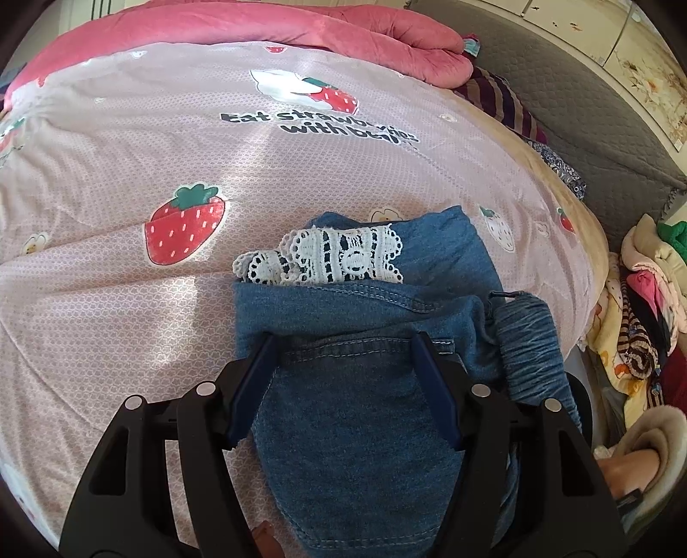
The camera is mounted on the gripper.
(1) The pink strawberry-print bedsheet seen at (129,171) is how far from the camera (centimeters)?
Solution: 15.3 centimeters
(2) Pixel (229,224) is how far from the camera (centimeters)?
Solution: 16.2 centimeters
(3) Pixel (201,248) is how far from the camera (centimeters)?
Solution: 14.7 centimeters
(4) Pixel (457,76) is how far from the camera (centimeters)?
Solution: 73.2 centimeters
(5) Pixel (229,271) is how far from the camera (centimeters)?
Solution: 14.5 centimeters
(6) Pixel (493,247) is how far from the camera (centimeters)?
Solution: 23.0 centimeters
